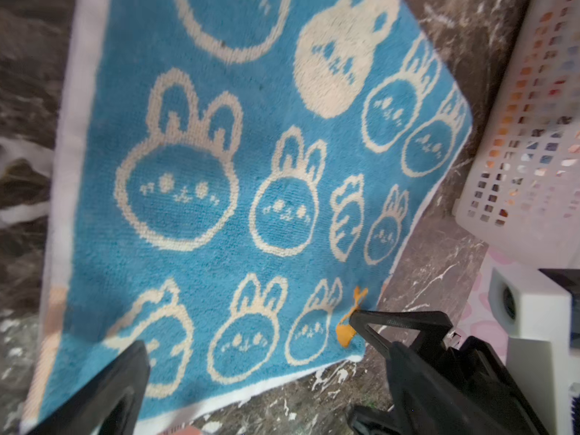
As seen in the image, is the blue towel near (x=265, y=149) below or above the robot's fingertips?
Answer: above
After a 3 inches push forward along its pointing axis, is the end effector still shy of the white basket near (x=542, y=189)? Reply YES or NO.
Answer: YES
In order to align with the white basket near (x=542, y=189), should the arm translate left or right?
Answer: right
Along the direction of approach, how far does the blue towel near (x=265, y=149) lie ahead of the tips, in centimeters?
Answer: 6.2 centimeters
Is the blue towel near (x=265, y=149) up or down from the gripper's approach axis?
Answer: up
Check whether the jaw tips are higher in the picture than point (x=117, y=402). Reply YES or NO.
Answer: YES
